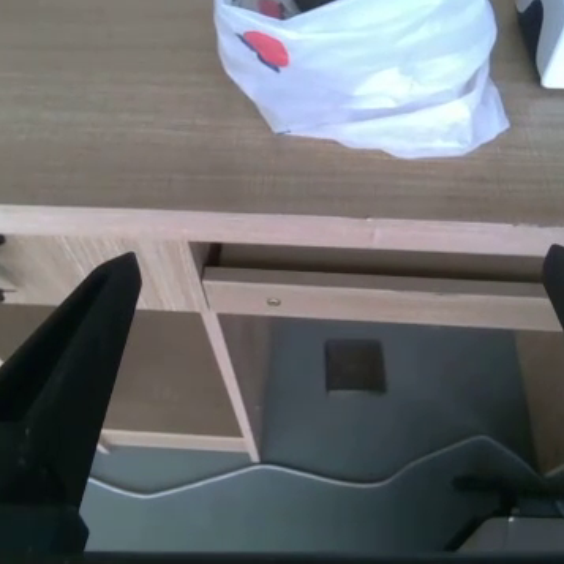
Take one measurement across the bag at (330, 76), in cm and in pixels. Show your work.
Physical size ~ 14.0 cm
Edge pixels: (229, 76), (488, 76)
Size in pixels = 488 - 229 = 259 px
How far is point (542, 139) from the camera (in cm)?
31.4
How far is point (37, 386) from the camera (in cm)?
9.0
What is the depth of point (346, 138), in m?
0.297
